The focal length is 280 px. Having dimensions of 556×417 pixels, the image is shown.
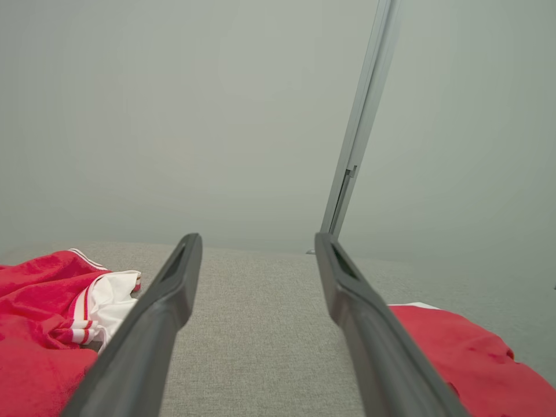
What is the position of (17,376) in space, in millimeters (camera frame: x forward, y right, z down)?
(150, -156, 100)

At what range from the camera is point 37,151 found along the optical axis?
1.971 feet

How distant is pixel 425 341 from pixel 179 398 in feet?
0.76

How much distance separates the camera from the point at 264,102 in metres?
0.68

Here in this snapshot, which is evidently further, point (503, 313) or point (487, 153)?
point (487, 153)

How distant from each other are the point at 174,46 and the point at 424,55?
0.60 meters

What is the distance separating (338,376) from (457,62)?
82.5 centimetres

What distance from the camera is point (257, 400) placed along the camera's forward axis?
0.23 meters

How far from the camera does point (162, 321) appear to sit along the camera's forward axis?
67mm

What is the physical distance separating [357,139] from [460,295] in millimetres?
448

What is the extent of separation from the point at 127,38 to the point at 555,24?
42.31 inches

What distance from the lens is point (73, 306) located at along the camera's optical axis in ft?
0.86

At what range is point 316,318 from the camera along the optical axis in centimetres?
33.7

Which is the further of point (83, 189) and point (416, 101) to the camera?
point (416, 101)

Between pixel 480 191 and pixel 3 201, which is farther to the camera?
pixel 480 191

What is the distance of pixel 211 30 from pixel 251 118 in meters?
0.20

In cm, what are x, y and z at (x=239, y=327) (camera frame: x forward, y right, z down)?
(29.9, -4.2, 12.9)

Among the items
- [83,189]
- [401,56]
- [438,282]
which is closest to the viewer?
[438,282]

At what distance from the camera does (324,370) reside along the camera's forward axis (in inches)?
10.42

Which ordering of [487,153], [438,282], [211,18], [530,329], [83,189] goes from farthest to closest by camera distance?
[487,153], [83,189], [211,18], [438,282], [530,329]

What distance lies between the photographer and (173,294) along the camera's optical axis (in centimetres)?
7.4

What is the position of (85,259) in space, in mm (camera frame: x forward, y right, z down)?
(314, -224, 60)

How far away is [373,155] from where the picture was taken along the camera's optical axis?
0.79 m
